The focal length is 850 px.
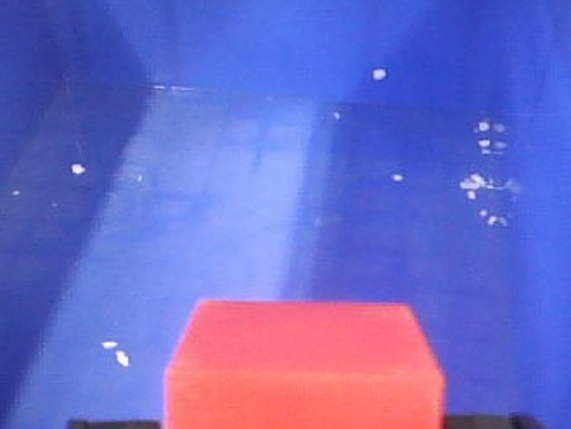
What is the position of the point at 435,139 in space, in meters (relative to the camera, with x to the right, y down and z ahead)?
(0.099, -0.050, 0.567)

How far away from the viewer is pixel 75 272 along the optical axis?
48.0 cm

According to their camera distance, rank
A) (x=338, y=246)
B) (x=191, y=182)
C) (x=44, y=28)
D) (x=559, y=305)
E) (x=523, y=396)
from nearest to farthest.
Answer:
(x=559, y=305)
(x=523, y=396)
(x=338, y=246)
(x=191, y=182)
(x=44, y=28)

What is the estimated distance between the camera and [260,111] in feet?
1.937

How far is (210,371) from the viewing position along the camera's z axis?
0.332ft

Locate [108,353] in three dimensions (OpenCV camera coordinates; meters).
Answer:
(-0.090, 0.071, 0.437)

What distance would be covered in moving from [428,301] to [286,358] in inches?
14.52

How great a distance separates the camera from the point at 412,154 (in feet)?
1.823

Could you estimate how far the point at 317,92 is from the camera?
0.598m

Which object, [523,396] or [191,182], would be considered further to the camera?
[191,182]

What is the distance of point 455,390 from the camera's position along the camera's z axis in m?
0.419

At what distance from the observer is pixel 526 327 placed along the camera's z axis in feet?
1.385

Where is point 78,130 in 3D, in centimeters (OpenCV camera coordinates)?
(-13.7, -5.6, 57.4)

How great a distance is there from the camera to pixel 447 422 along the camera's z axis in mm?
107

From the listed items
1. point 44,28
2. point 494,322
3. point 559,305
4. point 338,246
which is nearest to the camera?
point 559,305

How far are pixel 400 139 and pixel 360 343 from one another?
465mm

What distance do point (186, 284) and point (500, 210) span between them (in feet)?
0.635

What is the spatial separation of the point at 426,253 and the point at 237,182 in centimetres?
12.7

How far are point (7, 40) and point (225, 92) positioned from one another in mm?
149

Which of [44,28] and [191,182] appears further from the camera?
[44,28]

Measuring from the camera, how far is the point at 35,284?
0.472 metres

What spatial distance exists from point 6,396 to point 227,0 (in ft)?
0.948

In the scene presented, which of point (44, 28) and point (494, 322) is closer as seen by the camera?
point (494, 322)
